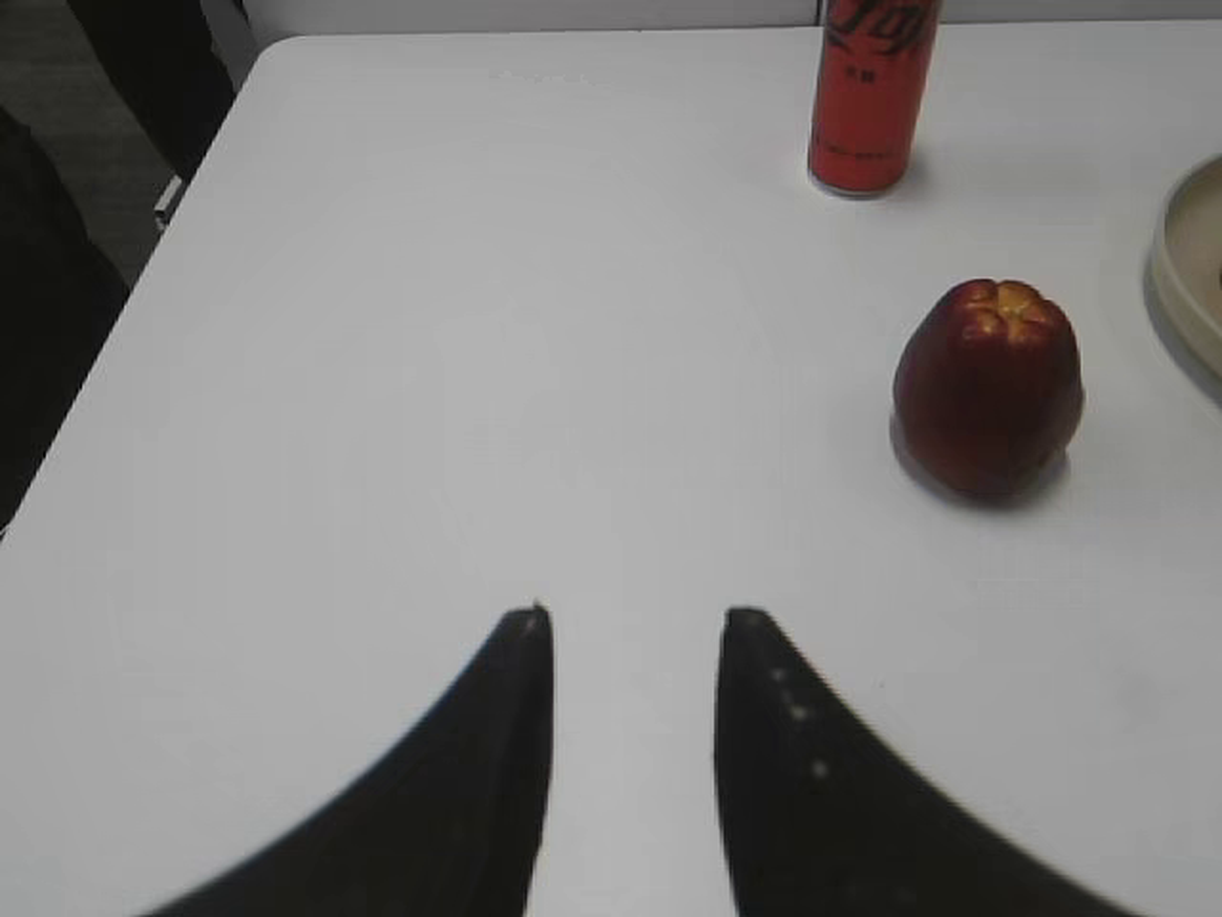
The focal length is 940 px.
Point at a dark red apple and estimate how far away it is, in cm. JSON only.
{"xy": [988, 390], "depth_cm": 34.1}
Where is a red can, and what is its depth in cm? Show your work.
Location: (871, 98)
Edges: (816, 90), (920, 101)
Span in the image = √((920 − 816)² + (101 − 90)²) = 105 px
True span ≈ 5.2 cm
Distance = focal length × true span ÷ span in the image = 940 × 5.2 ÷ 105 = 46.6 cm
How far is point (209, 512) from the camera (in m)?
0.386
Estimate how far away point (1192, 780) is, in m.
0.319
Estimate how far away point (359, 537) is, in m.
0.377
